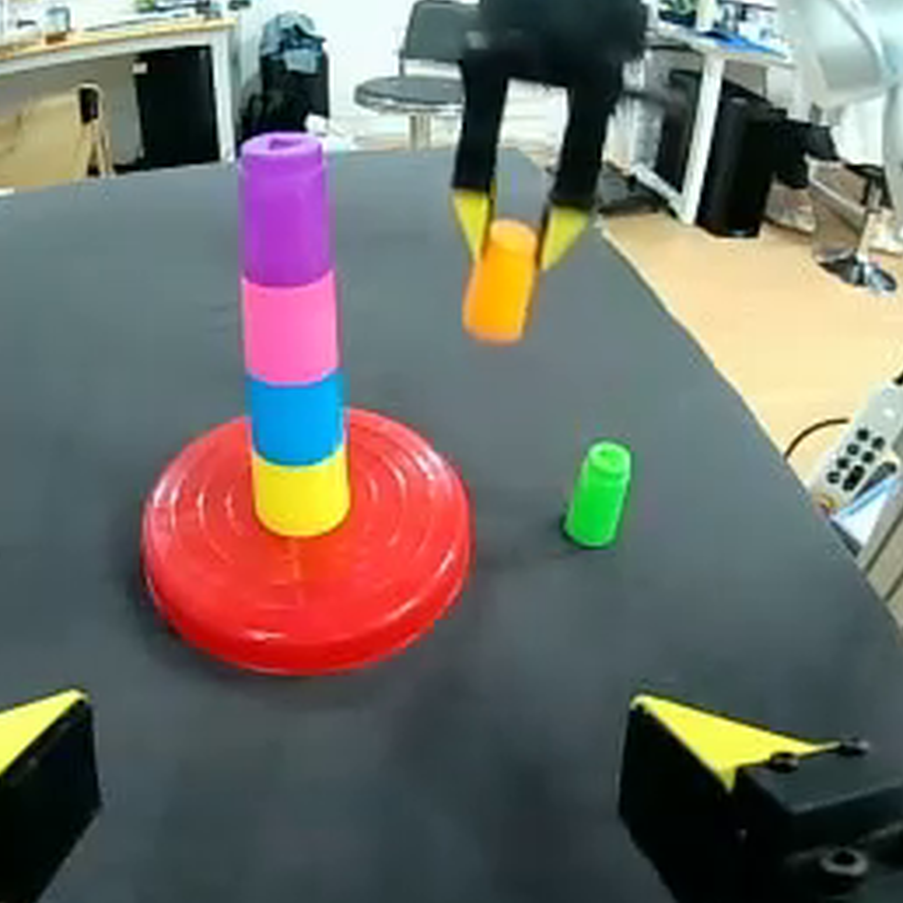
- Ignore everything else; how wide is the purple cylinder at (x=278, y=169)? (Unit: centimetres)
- around 3.2 cm
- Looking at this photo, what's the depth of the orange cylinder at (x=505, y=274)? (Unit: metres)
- around 0.360 m
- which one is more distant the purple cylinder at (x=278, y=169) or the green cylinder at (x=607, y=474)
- the green cylinder
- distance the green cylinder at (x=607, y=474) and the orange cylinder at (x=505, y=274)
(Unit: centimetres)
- around 11.2 cm
